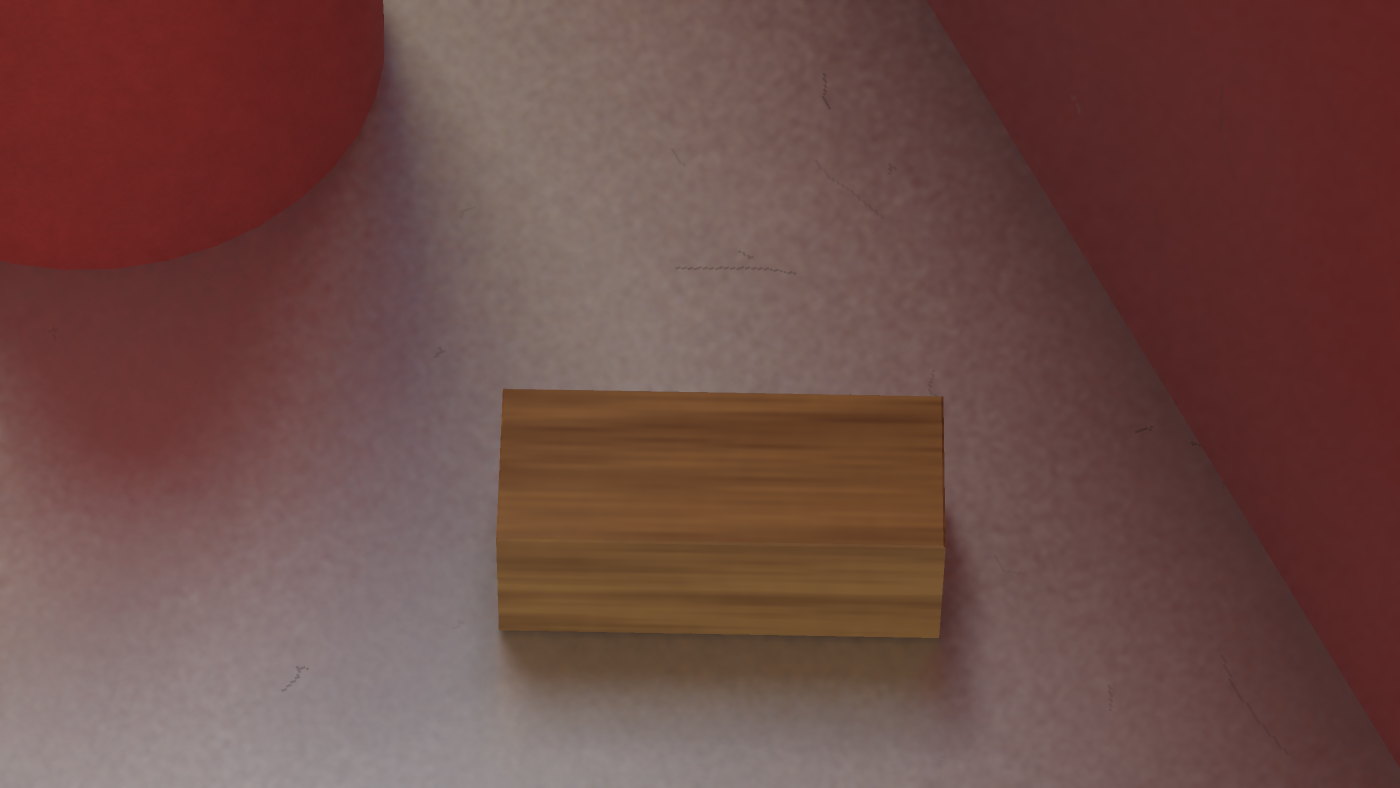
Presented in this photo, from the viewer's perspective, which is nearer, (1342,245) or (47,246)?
(1342,245)

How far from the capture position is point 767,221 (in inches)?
33.36

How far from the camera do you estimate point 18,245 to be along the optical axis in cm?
83.7

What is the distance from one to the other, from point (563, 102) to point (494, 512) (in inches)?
3.00

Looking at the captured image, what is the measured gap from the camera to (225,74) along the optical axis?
816 millimetres

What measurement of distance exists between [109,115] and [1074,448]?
144mm

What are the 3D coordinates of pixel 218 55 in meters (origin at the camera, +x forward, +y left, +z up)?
(0.813, 0.067, 0.047)

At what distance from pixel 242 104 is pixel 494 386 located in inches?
2.11

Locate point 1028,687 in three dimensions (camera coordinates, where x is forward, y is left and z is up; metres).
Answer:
(0.797, -0.045, -0.040)

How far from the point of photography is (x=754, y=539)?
2.577ft

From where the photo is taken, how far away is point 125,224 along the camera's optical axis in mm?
833

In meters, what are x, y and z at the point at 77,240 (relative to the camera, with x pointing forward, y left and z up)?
(0.835, 0.089, 0.022)

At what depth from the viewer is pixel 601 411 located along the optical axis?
799 mm

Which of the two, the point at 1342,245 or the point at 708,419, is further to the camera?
the point at 708,419

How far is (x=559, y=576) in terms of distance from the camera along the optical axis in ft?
2.597

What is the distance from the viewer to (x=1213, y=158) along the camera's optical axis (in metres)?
0.782

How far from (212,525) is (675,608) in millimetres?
68

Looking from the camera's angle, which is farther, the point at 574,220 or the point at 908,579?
the point at 574,220

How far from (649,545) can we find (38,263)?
4.38 inches

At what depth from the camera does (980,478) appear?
0.819 m
